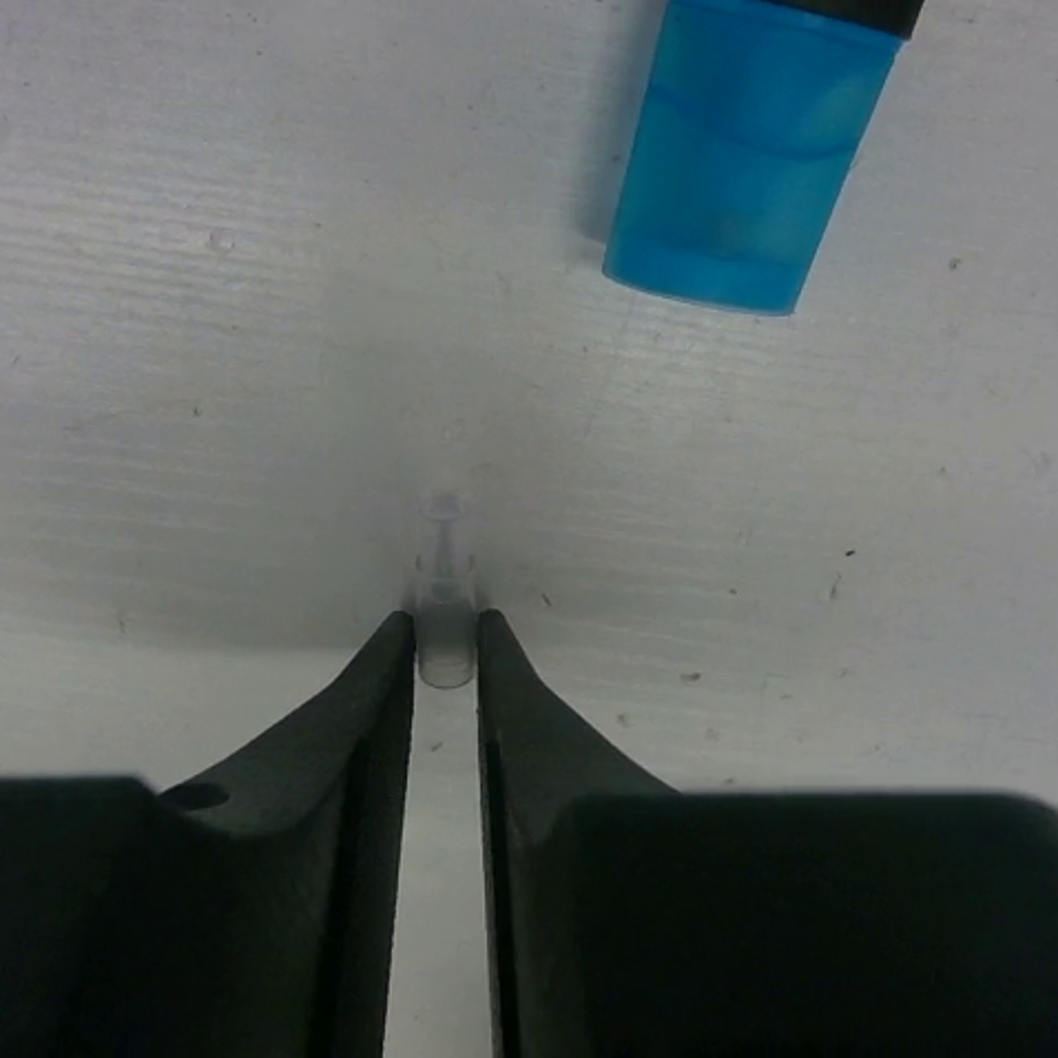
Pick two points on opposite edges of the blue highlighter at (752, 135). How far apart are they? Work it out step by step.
Real size: about 2.6 cm
Edges: (643, 109), (851, 160)
Size in pixels = sqrt((851 - 643)^2 + (160 - 109)^2) = 214 px
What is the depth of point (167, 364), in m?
0.12
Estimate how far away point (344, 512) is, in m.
0.14
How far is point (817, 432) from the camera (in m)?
0.13
